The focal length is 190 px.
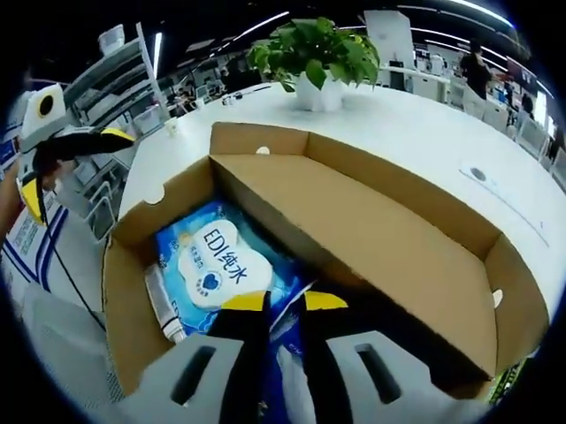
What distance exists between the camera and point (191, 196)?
0.637 ft

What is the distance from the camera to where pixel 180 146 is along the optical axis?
1.807 feet

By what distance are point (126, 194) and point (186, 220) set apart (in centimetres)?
41.8

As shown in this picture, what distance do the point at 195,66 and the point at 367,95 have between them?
6433 millimetres

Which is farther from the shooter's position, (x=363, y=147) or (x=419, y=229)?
(x=363, y=147)

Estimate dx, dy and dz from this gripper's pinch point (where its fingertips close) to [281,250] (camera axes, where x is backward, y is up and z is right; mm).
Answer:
(-12, 24, -13)

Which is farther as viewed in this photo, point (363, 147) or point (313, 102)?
point (313, 102)

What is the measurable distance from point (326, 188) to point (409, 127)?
1.200 ft

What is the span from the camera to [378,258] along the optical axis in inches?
3.35

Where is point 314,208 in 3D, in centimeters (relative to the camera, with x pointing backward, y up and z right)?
(-11.9, 0.0, 2.0)

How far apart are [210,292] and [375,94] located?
831mm

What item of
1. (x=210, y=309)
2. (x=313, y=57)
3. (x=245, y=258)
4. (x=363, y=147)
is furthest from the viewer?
(x=313, y=57)

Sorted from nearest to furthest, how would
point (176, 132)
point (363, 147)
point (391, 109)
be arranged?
point (363, 147), point (391, 109), point (176, 132)

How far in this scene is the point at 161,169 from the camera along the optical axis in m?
0.454

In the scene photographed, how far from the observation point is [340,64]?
339 millimetres

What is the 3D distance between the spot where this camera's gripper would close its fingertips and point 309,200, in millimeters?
61

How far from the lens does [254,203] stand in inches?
5.34

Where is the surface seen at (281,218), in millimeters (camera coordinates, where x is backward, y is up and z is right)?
(-108, -6, -1)

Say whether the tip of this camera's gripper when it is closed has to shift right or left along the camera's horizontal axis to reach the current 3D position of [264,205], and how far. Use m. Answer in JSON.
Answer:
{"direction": "left", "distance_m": 0.024}

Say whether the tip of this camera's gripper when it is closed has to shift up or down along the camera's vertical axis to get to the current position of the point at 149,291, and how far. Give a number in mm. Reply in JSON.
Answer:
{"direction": "down", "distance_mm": 33}

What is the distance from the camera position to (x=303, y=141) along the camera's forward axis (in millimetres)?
269

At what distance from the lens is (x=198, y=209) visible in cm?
20.6

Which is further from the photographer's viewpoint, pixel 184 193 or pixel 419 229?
pixel 184 193

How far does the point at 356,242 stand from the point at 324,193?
2.57 inches

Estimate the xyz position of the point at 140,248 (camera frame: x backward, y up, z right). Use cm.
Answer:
(-17.1, -4.8, -17.3)

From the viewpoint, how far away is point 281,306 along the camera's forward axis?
10.6 cm

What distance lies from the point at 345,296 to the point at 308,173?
13.5 cm
